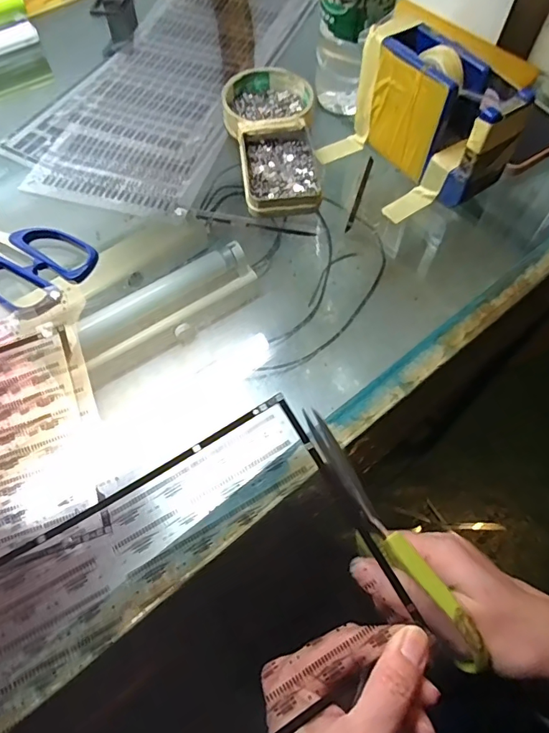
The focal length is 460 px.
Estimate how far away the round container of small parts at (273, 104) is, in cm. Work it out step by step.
Endpoints: (221, 102), (313, 102)
Physical size ~ 8.6 cm
Apparent size = 313 - 221 = 92 px
Depth = focal length * physical size / apparent size = 460 * 8.6 / 92 = 43.0 cm
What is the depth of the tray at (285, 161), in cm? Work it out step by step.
Endpoints: (274, 121), (285, 215)
Physical size ~ 8.1 cm
Apparent size = sqrt((285 - 274)**2 + (215 - 121)**2) = 95 px
Depth = focal length * physical size / apparent size = 460 * 8.1 / 95 = 39.2 cm
